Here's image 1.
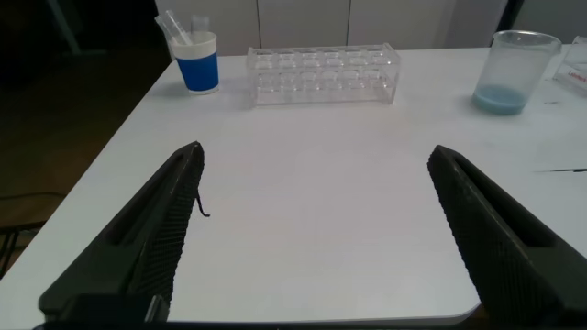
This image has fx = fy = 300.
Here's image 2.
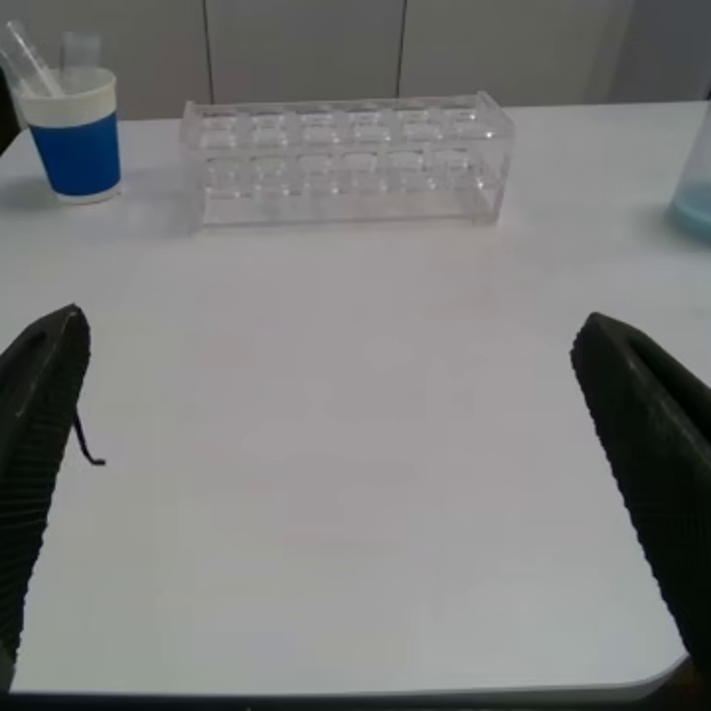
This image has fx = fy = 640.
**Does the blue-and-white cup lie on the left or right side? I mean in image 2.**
left

